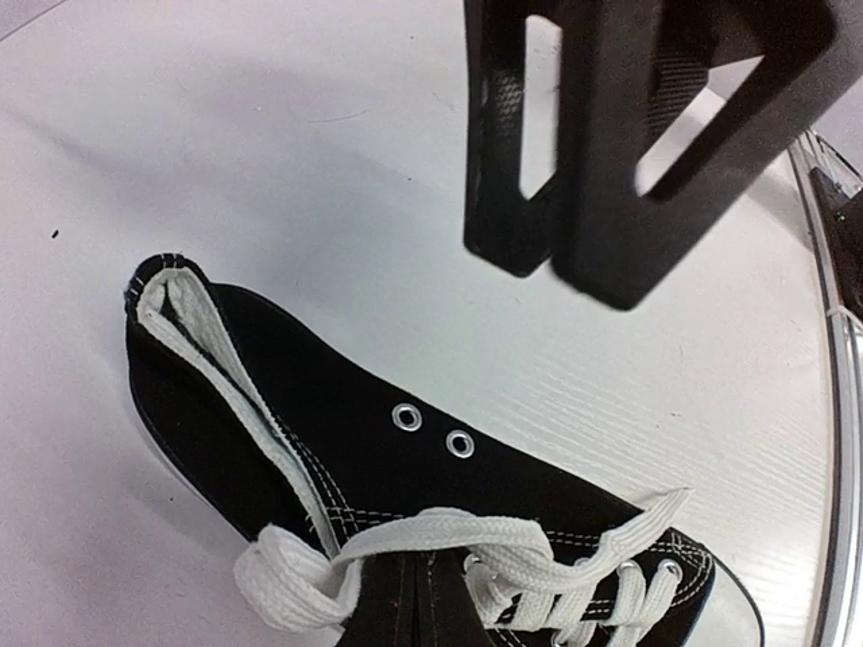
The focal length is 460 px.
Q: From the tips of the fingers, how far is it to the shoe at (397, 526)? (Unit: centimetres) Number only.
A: 1.2
